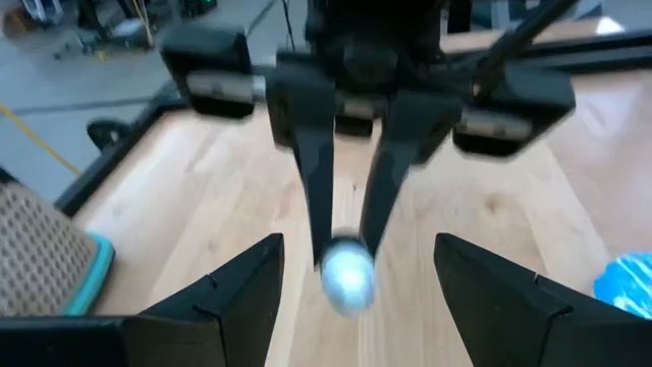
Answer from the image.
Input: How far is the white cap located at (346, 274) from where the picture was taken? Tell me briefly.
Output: 4.1in from the camera.
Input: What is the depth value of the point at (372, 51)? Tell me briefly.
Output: Roughly 5.6in from the viewpoint.
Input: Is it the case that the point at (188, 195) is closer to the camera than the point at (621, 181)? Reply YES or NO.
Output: NO.
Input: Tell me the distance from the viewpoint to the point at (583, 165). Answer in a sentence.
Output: The point at (583, 165) sits about 12.4in away.
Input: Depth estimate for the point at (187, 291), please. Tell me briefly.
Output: Depth: 2.6in.
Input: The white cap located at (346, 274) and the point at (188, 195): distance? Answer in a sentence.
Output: My estimate is 12.9in.
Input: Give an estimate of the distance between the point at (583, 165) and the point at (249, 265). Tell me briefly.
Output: Around 14.0in, point to point.
